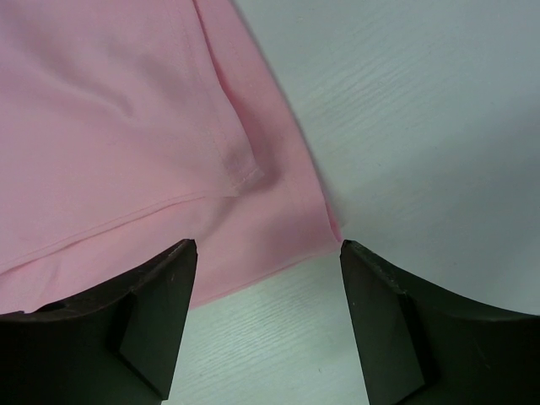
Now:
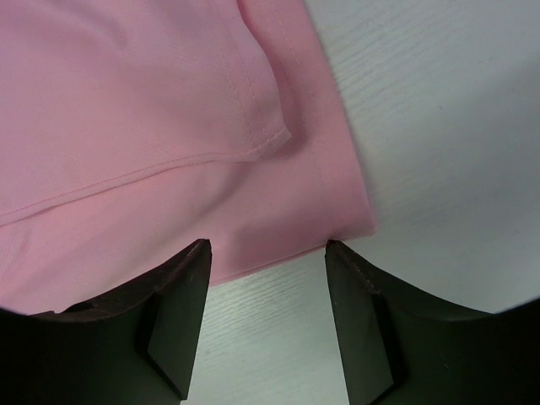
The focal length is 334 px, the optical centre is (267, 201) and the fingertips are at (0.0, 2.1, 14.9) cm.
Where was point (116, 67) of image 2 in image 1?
[123, 132]
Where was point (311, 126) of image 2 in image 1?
[282, 165]
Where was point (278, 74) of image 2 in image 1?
[250, 127]
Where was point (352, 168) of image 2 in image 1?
[318, 197]
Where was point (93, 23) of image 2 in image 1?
[105, 99]
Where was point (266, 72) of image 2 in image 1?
[237, 127]
